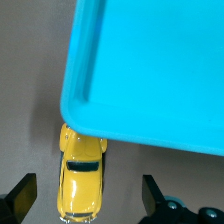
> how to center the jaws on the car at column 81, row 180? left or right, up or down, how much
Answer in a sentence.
You'd go 9 millimetres left and 6 millimetres down.
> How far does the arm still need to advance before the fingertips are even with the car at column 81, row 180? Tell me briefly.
8 millimetres from the fingertips.
